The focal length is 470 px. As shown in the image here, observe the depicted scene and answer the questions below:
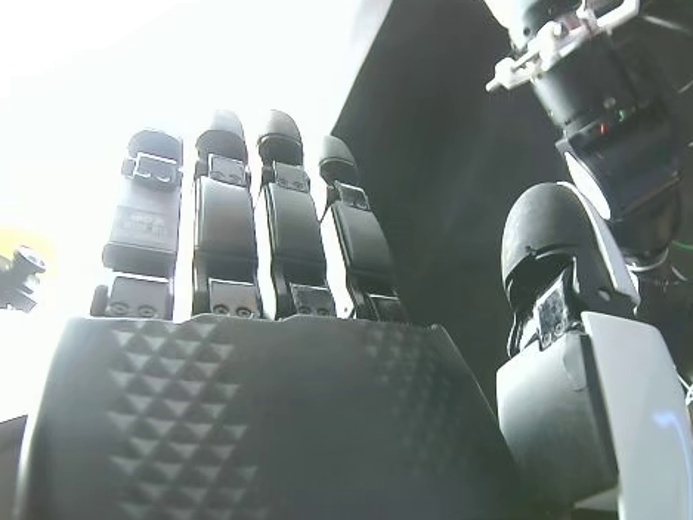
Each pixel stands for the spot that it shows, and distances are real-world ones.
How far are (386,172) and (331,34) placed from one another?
245 mm

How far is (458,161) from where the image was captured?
2.311 feet

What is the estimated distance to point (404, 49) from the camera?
0.598 m

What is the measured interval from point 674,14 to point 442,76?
31.8 centimetres

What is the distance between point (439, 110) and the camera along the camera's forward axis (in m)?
0.656

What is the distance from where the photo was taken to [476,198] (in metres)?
0.741

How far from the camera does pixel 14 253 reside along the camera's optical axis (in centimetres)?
30.3

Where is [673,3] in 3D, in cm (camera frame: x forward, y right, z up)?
(57.0, 42.8, 33.9)

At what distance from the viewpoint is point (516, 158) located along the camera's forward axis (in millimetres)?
703

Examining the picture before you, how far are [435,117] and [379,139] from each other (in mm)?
85

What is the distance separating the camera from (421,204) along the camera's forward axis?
0.745m

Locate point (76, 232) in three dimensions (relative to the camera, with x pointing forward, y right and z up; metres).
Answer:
(0.351, -0.193, 0.019)

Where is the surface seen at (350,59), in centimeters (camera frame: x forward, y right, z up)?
(55.4, 0.6, 23.3)

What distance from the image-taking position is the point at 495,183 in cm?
72.7

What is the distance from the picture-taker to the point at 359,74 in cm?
59.7

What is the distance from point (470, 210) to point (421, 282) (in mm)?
167

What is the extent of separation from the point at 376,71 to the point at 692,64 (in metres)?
0.442
